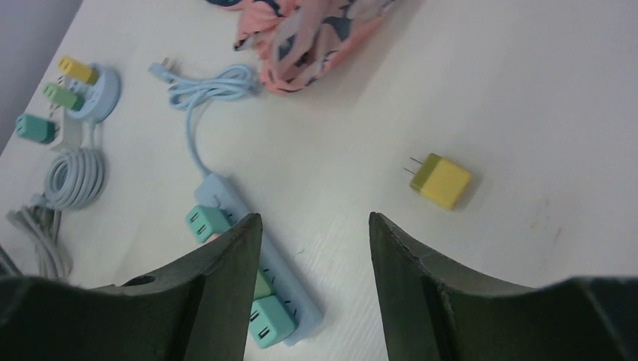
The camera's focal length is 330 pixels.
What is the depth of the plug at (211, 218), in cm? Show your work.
Actual span: about 4.2 cm
Opposite edges: (190, 228), (224, 212)
Span in pixels = sqrt((224 - 190)^2 + (228 - 212)^2) = 38 px
Distance = focal length * actual span / span in pixels = 330 * 4.2 / 38 = 36.5 cm
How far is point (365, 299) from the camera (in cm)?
34.0
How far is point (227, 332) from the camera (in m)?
0.094
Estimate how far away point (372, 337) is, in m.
0.328
